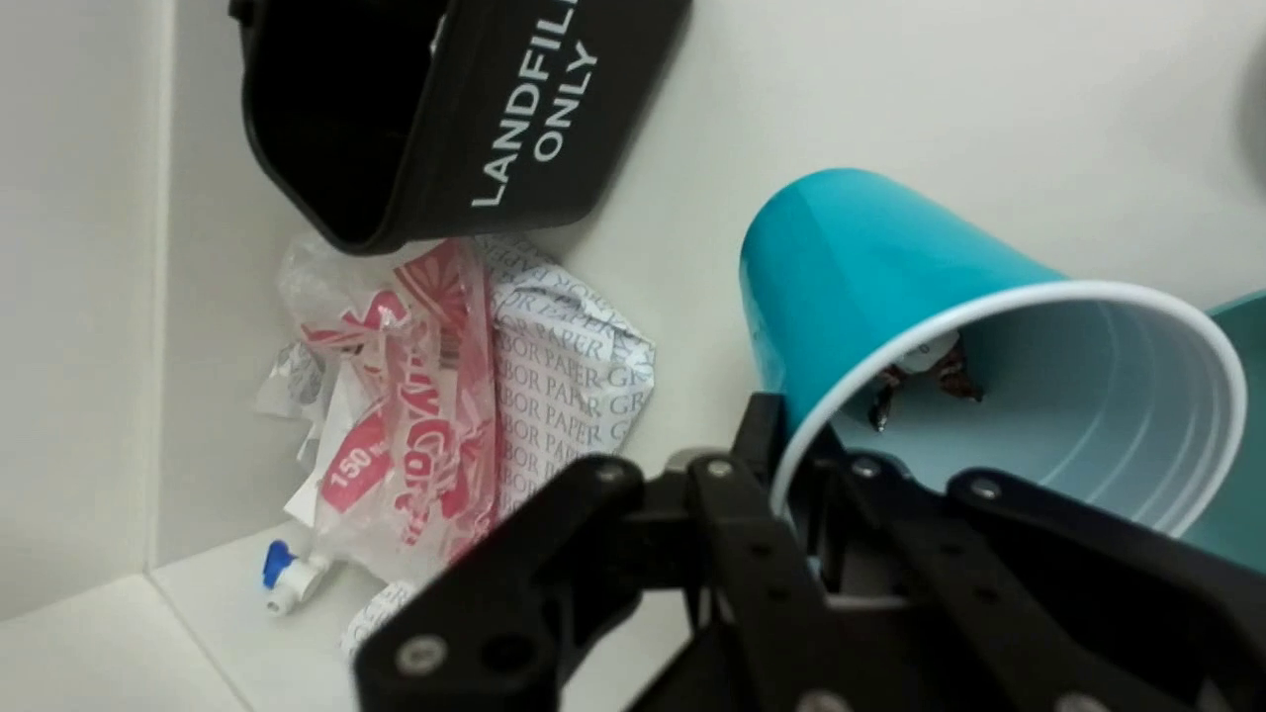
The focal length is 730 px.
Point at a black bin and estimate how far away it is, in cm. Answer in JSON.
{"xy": [534, 120], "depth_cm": 34.6}
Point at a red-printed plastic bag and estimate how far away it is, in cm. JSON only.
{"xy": [406, 424], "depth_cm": 44.2}
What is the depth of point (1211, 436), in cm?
15.0
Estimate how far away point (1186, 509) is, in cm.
15.8
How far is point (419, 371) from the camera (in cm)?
42.8
